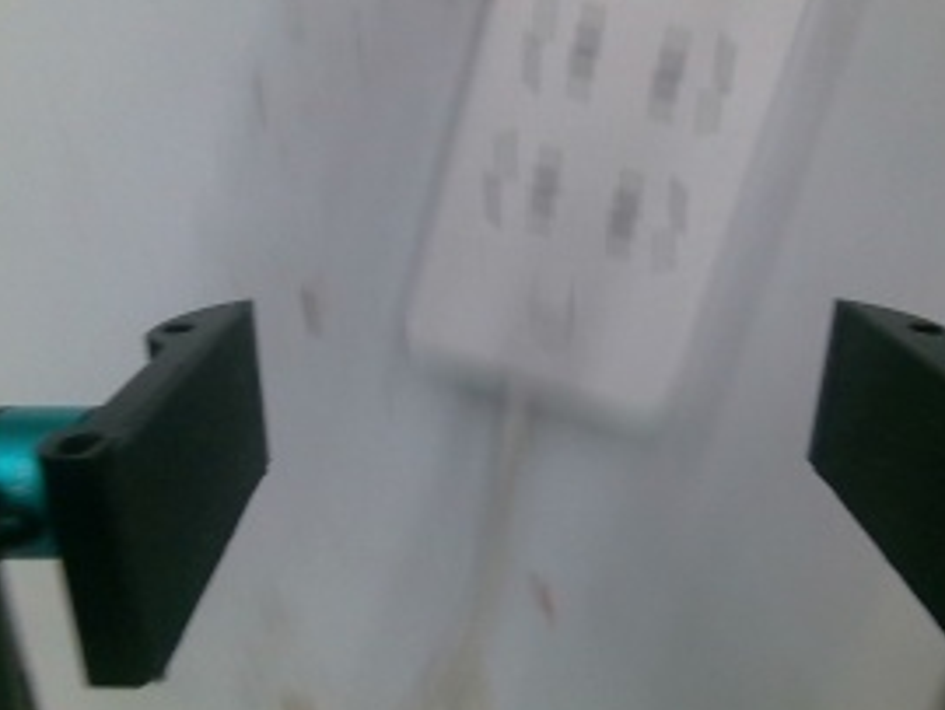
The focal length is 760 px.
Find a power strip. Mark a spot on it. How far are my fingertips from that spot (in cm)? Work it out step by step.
Where the fingertips would meet: pixel (540, 353), depth ≈ 11.2 cm
Power strip: pixel (645, 15), depth ≈ 21.8 cm
Ahead = object depth - fingertip depth = 21.8 - 11.2 = 10.6 cm
Right of the fingertips ≈ 4.0 cm
Down from the fingertips ≈ -9.5 cm
Straight-line distance = sqrt(ahead^2 + right^2 + down^2) = sqrt(10.6^2 + 4.0^2 + (-9.5)^2) = 14.8 cm
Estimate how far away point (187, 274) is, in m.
0.275
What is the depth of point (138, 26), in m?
0.263
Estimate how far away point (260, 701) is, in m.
0.304
